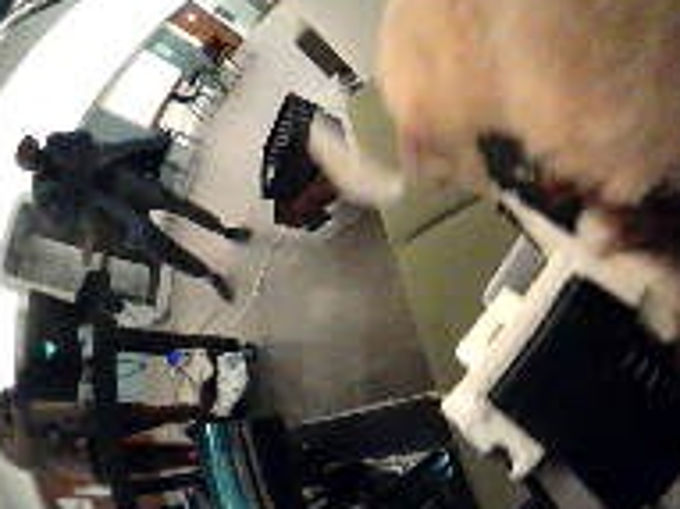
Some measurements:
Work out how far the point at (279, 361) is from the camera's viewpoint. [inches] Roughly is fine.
It's 55 in away.
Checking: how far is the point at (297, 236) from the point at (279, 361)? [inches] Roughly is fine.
I'd say 27 in.
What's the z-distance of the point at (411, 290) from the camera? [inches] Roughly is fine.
I'd estimate 19 in.
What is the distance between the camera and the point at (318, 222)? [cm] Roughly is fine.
Approximately 118 cm.
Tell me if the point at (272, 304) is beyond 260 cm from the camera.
No
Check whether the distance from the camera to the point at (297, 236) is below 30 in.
No
